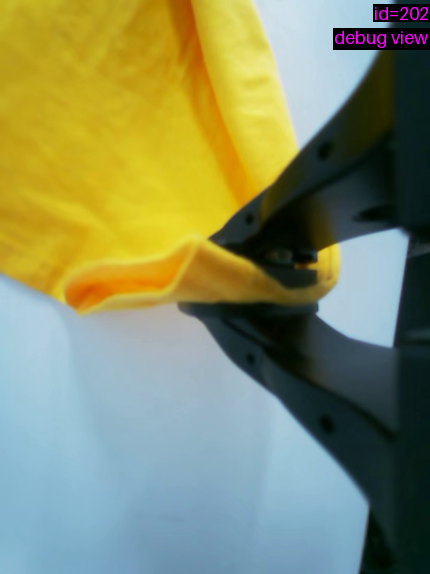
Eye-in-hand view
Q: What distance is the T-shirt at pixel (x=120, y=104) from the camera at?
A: approx. 18.0 centimeters
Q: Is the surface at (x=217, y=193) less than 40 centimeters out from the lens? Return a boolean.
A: true
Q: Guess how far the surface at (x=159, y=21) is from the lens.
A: approx. 18.2 centimeters
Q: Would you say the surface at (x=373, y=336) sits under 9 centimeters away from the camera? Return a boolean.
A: false
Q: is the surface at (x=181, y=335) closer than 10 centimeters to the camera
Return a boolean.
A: false
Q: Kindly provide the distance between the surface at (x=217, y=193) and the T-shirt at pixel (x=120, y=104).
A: approx. 7.4 centimeters
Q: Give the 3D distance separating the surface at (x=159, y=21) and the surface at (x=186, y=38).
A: approx. 1.8 centimeters
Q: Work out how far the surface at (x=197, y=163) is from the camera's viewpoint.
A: approx. 17.9 centimeters
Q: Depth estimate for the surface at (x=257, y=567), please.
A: approx. 18.5 centimeters
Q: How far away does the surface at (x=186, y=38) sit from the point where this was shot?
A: approx. 18.4 centimeters
